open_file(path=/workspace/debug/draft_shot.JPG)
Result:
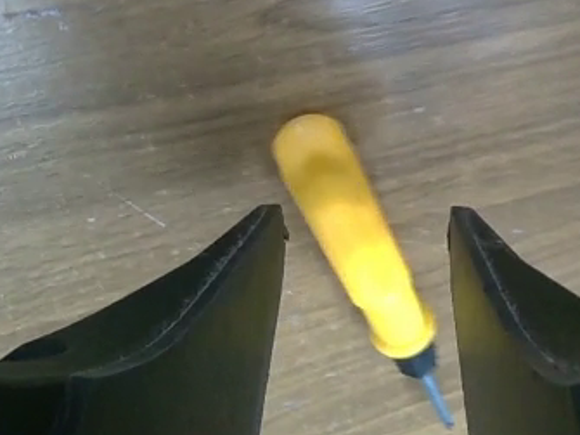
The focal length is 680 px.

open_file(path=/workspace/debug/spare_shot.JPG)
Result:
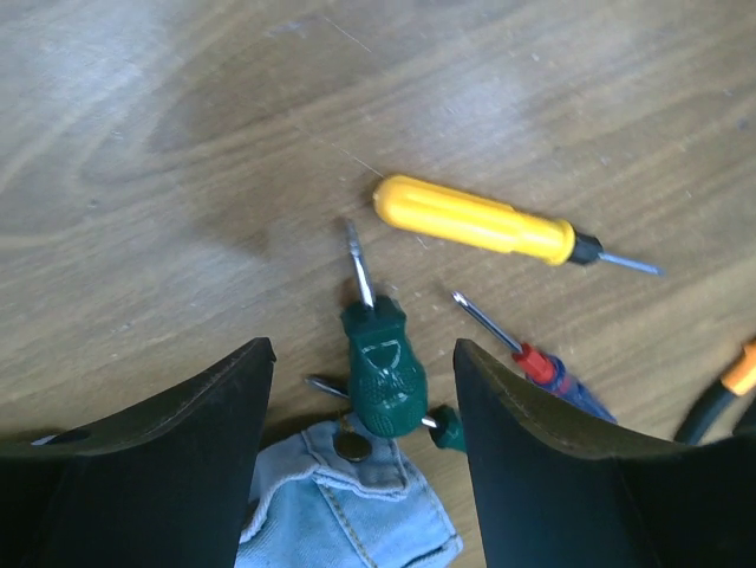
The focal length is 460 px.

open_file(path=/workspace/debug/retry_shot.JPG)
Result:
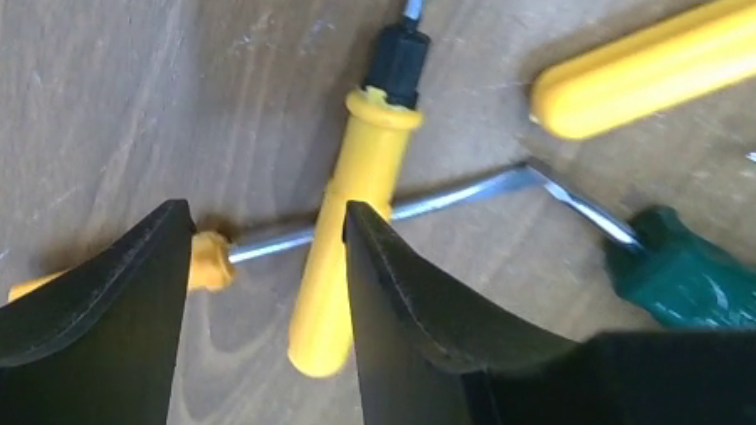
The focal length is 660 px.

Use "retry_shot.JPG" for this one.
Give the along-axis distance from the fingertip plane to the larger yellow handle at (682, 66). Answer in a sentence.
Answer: The gripper's remaining advance to be level with the larger yellow handle at (682, 66) is 2.3 cm.
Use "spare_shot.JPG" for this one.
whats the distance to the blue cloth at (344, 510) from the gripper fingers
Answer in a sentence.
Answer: The distance from the fingertips to the blue cloth at (344, 510) is 8.1 cm.
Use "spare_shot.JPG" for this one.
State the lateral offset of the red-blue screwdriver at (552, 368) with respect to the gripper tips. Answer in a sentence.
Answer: The arm's lateral step to align the jaws with the red-blue screwdriver at (552, 368) is 9.1 cm to the right.
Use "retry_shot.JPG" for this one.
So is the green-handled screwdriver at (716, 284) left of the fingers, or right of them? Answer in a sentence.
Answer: The side of the gripper that the green-handled screwdriver at (716, 284) is on is the right.
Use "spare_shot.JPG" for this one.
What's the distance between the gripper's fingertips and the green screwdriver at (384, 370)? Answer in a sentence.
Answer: The gap between the jaw tips and the green screwdriver at (384, 370) is about 3.7 cm.
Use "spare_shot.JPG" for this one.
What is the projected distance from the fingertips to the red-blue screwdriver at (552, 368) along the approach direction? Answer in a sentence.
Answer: Projected onto the approach axis, the distance from the fingertips to the red-blue screwdriver at (552, 368) comes to 3.5 cm.
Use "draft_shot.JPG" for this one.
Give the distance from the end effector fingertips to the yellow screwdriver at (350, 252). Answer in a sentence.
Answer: The yellow screwdriver at (350, 252) lies roughly 1.8 cm from the fingertips.
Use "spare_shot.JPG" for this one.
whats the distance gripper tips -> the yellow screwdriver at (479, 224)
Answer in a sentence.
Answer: The gap from the gripper tips to the yellow screwdriver at (479, 224) is around 6.3 cm.
